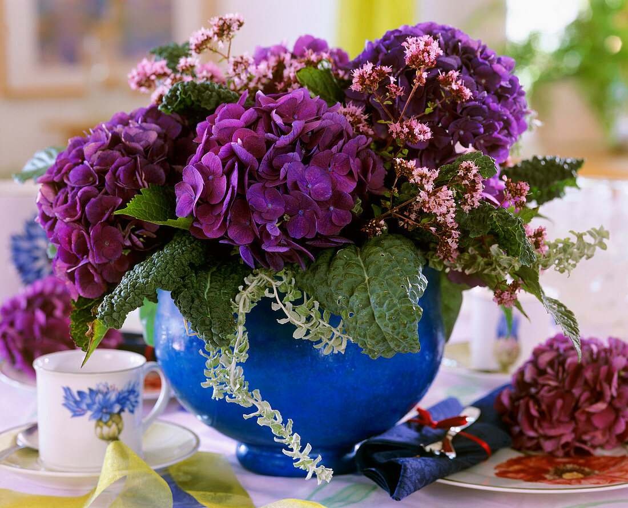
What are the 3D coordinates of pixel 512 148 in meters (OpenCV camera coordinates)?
(0.21, -0.11, 0.71)

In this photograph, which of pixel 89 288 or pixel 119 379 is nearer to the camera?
pixel 89 288

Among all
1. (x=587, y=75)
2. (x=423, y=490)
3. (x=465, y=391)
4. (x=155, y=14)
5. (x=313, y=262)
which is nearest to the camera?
(x=313, y=262)

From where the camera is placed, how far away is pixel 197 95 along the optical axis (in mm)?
562

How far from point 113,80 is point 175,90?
3364 mm

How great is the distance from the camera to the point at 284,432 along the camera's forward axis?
51 cm

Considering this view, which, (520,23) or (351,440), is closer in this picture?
(351,440)

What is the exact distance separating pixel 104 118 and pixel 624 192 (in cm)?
307

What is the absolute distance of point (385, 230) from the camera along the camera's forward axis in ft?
1.69

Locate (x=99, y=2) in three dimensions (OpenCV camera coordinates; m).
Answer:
(-1.15, -1.34, 3.54)

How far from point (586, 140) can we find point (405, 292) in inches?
124

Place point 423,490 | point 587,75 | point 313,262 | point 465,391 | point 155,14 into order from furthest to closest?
point 155,14 > point 587,75 > point 465,391 > point 423,490 > point 313,262

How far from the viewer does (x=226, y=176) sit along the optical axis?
48 centimetres

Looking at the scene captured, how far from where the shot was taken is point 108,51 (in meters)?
3.64

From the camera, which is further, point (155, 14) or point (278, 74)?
point (155, 14)

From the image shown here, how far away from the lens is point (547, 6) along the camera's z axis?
3209 millimetres

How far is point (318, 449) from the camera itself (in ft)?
2.03

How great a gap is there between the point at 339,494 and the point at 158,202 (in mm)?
305

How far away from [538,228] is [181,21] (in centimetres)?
357

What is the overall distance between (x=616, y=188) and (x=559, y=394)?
639 millimetres

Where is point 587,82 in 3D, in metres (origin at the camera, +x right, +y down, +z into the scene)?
(1.28, -0.81, 3.10)

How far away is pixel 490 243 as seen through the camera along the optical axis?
21.8 inches

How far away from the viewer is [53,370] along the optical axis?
636 millimetres
